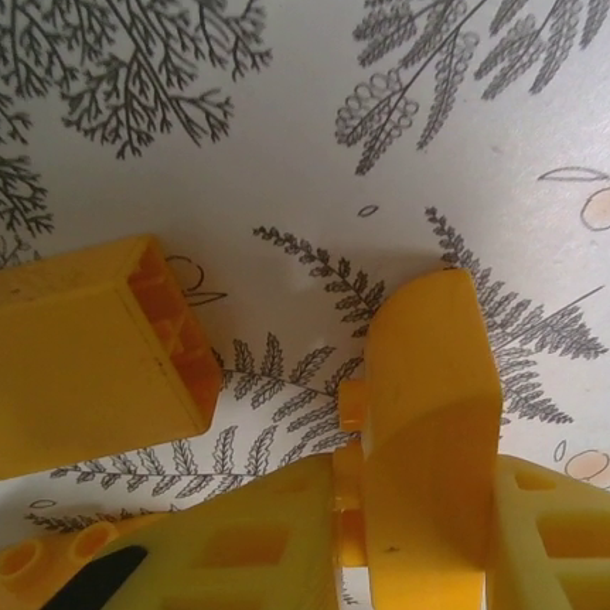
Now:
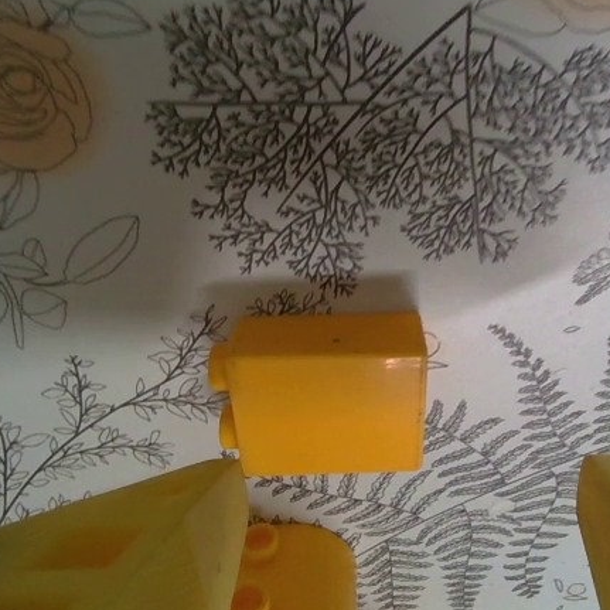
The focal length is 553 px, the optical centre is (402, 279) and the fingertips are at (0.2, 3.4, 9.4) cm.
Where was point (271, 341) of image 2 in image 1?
out of view
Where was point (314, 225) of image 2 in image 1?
out of view
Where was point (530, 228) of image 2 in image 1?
[240, 79]
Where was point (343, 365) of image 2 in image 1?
[0, 318]
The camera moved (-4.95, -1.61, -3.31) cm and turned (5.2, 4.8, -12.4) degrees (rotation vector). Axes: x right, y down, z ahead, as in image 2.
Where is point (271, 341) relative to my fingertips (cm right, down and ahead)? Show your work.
In image 1: out of view, so can't triangulate
Depth ~ 10.7 cm
Right of the camera = (x - centre x) * depth / focal length = (271 - 402) * 10.7 / 553 = -2.5 cm
Down from the camera = (y - centre y) * depth / focal length = (341 - 279) * 10.7 / 553 = 1.2 cm
Offset = (right, down, depth) - fingertips = (-2.5, 1.2, 10.7) - (0.2, 3.4, 9.4) = (-2.7, -2.2, 1.3) cm
Would the fingertips close on that exact spot? no
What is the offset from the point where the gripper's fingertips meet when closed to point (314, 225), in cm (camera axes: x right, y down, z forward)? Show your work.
In image 1: out of view, so can't triangulate
Depth ~ 10.8 cm
Right of the camera = (x - centre x) * depth / focal length = (314 - 402) * 10.8 / 553 = -1.7 cm
Down from the camera = (y - centre y) * depth / focal length = (225 - 279) * 10.8 / 553 = -1.1 cm
Offset = (right, down, depth) - fingertips = (-1.7, -1.1, 10.8) - (0.2, 3.4, 9.4) = (-1.9, -4.5, 1.4) cm
Would the fingertips close on that exact spot? no
